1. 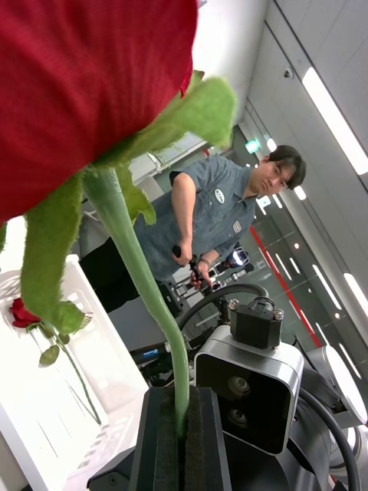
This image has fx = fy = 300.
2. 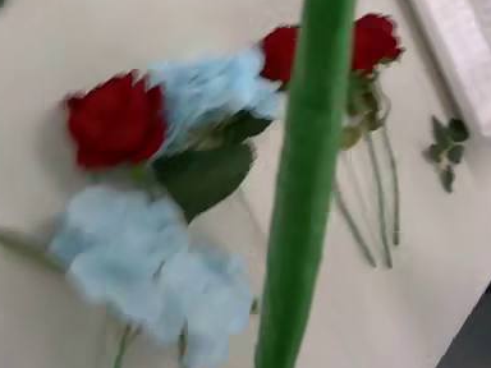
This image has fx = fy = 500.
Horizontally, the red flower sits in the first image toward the left.
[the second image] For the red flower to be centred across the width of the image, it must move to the left.
